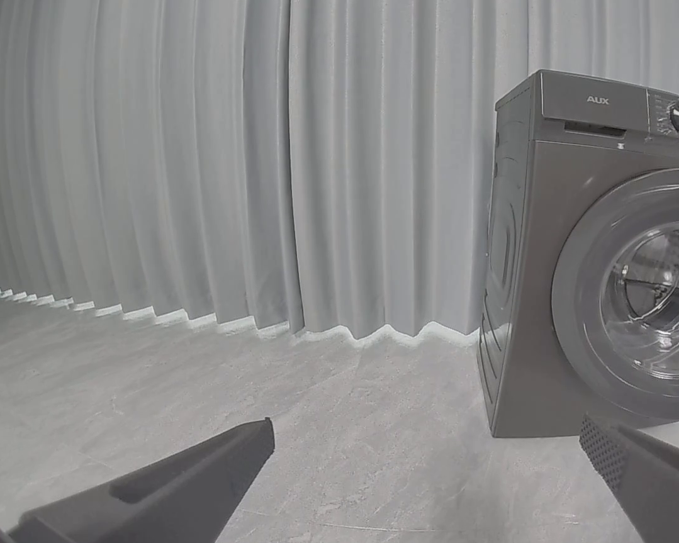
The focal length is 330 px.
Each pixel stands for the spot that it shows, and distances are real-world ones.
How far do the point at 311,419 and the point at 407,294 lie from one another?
0.55m

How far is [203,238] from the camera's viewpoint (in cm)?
126.3

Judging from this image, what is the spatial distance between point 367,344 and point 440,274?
37.7 cm

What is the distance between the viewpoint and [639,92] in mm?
368

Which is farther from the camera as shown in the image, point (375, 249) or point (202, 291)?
point (202, 291)

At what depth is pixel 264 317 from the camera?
1324 millimetres

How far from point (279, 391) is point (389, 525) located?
1.778 feet

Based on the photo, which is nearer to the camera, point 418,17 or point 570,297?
point 570,297

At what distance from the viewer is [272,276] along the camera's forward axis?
4.185ft

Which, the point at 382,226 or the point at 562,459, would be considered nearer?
the point at 562,459

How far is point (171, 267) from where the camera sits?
55.24 inches

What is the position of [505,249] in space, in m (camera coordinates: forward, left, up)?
(0.671, -0.370, 0.049)

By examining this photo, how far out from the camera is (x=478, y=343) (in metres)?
1.05

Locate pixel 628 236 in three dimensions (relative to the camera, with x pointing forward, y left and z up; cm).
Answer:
(44.4, -52.0, 6.3)

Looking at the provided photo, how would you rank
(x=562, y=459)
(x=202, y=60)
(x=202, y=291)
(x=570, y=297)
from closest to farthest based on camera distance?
(x=570, y=297)
(x=562, y=459)
(x=202, y=60)
(x=202, y=291)

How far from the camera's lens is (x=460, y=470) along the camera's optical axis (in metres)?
0.66

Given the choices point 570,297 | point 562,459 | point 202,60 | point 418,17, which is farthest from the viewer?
point 202,60

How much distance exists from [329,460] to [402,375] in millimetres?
383

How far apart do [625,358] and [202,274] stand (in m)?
1.47

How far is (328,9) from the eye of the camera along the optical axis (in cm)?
90.2

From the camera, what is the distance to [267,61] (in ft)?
3.24

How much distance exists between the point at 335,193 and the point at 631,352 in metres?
0.98

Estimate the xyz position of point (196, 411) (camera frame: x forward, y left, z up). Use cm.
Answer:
(94.4, 44.6, -41.5)
